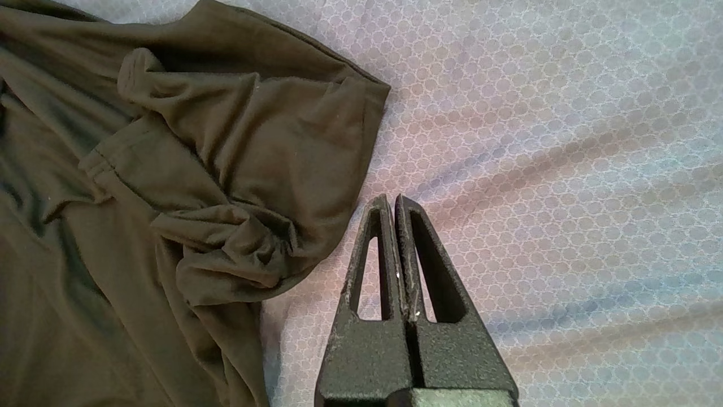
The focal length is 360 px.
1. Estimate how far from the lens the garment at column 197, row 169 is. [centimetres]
25.5
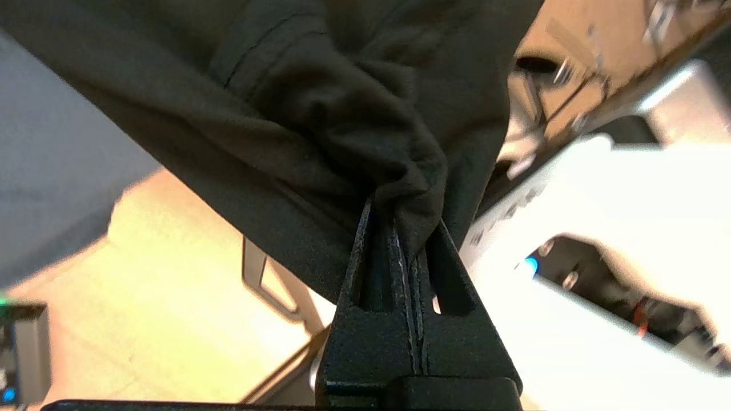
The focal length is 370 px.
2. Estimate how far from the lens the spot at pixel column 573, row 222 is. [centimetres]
27.7
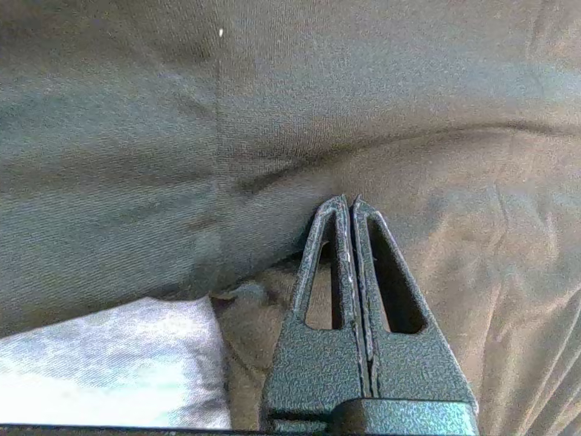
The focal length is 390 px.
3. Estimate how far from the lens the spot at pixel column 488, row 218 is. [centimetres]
14.9
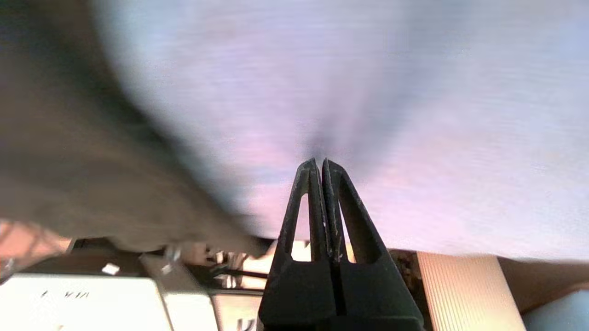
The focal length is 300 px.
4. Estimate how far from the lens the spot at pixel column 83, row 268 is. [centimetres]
38.2
